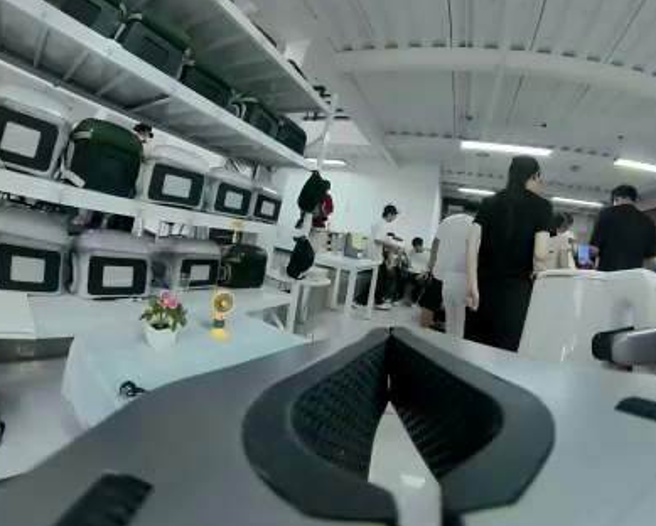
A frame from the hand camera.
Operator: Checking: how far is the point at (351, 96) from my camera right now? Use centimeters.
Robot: ~275.4 centimeters.
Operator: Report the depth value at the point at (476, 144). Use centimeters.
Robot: ~267.5 centimeters.
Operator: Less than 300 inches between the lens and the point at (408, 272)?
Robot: Yep.
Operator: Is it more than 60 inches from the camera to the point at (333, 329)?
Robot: Yep.
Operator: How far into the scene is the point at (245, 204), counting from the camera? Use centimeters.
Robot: ~142.9 centimeters.
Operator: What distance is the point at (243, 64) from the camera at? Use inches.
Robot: ~46.8 inches.
